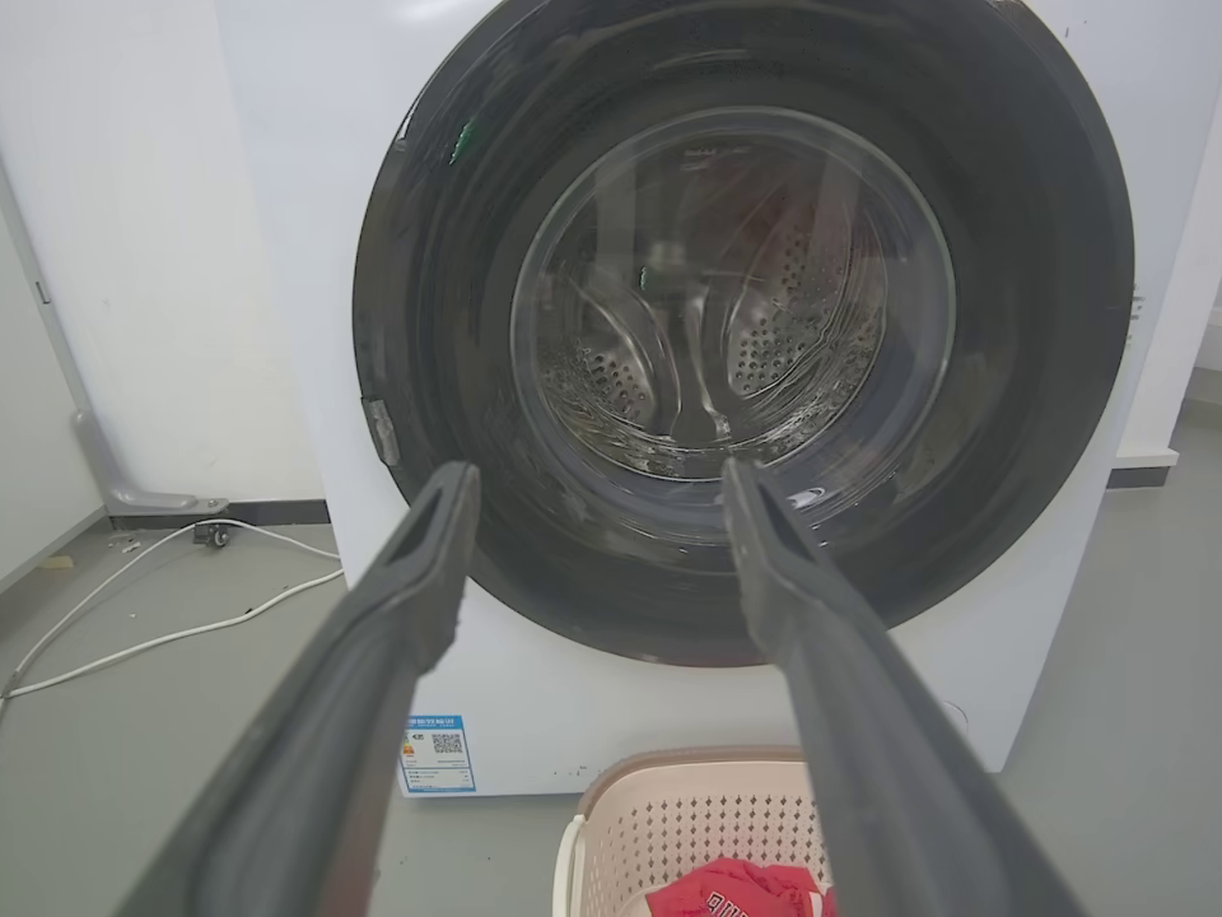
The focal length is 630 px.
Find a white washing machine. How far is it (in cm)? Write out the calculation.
Position in the image: (682, 233)
Edges: (303, 398), (1128, 398)
Span in the image = 1128 - 303 = 825 px
Physical span: about 59.9 cm
Distance = focal length * physical span / span in the image = 630 * 59.9 / 825 = 45.7 cm
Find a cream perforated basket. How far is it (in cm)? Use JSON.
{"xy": [694, 806], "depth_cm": 54.2}
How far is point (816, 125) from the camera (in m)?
0.373
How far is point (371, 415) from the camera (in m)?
0.419
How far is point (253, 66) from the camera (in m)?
0.362
